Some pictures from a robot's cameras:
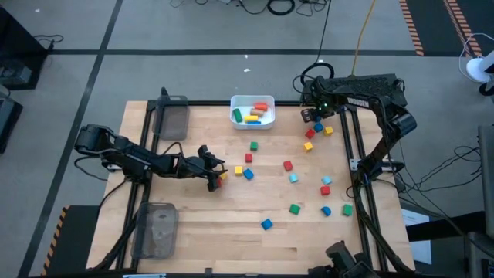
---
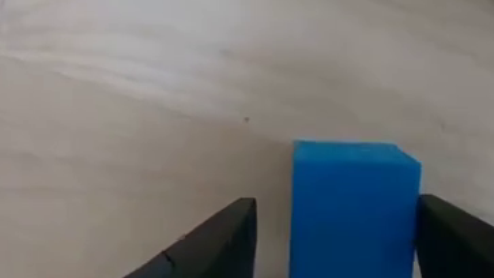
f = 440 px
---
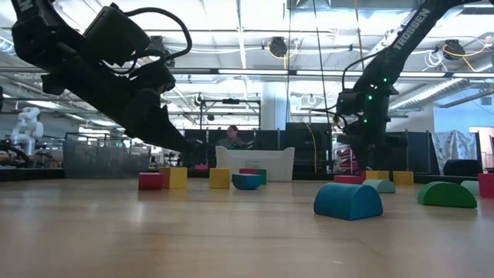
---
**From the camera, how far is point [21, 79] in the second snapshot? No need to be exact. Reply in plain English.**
It's 14 centimetres away.

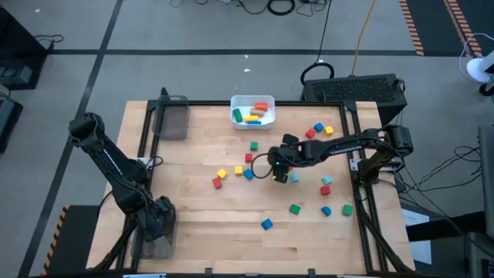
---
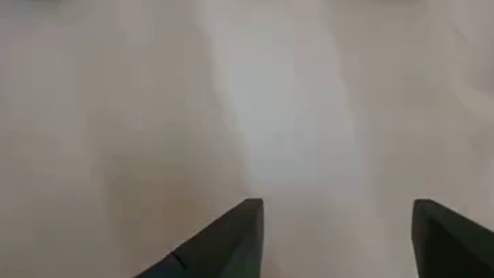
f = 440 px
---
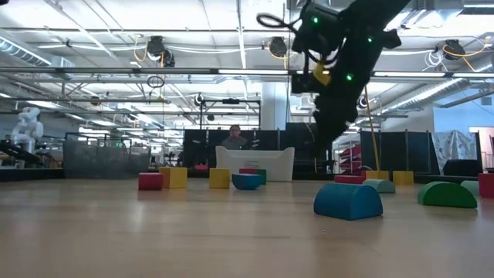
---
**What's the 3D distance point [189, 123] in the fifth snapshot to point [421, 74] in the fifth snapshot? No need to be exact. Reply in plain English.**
Best guess: 10 centimetres.

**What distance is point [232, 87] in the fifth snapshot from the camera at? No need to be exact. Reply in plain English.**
It's 16 centimetres away.

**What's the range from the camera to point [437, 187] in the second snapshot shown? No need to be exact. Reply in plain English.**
Roughly 13 centimetres from the viewpoint.

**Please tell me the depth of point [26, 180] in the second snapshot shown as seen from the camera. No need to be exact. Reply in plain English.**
Roughly 14 centimetres.

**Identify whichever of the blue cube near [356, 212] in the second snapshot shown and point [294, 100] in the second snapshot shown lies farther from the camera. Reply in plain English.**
point [294, 100] in the second snapshot shown

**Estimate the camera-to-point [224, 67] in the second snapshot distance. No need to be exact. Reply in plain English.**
Depth: 13 centimetres.

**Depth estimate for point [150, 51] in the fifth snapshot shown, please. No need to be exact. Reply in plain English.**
16 centimetres, roughly.

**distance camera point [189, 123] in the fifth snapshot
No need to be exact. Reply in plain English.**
It's 16 centimetres away.

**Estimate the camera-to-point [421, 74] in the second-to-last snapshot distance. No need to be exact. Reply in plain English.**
Approximately 18 centimetres.

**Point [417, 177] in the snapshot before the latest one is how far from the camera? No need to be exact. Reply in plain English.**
Roughly 17 centimetres from the viewpoint.

